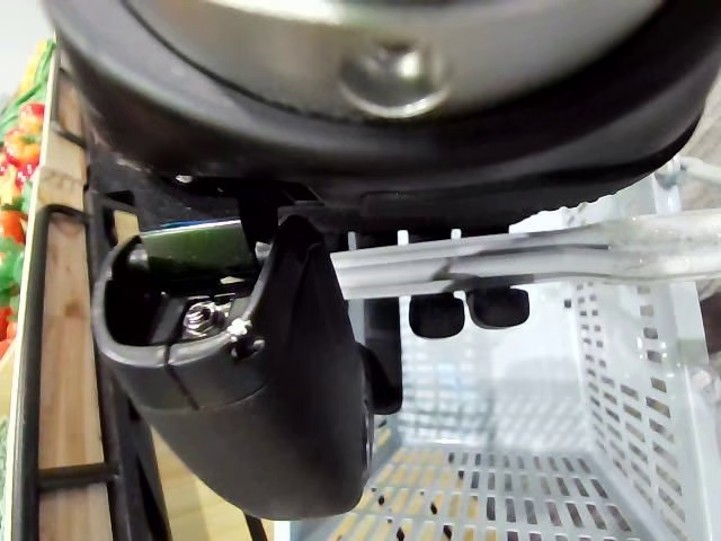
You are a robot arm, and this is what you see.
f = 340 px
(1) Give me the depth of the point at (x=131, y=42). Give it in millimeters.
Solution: approximately 39 millimeters
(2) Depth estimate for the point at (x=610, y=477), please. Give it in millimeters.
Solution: approximately 249 millimeters
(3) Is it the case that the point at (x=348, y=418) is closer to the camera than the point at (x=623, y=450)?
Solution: yes
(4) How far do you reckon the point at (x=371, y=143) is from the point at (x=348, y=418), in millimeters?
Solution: approximately 55 millimeters
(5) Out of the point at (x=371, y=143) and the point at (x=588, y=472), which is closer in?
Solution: the point at (x=371, y=143)
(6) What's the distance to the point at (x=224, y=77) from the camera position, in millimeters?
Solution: approximately 44 millimeters
